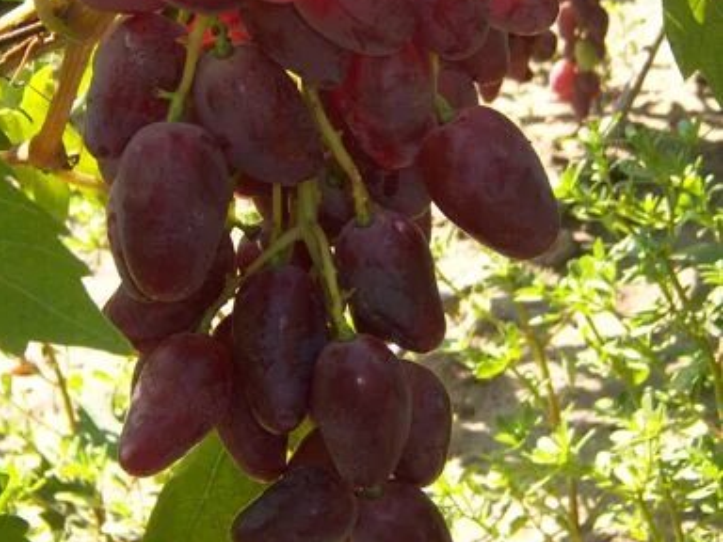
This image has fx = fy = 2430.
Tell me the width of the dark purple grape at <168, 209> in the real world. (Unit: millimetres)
around 21 millimetres
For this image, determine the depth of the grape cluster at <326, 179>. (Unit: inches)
around 18.4 inches
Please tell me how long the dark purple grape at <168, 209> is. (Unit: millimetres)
around 32 millimetres
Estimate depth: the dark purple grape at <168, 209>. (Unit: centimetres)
around 43.6 centimetres
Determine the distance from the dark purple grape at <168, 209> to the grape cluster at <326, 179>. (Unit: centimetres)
around 4.4 centimetres
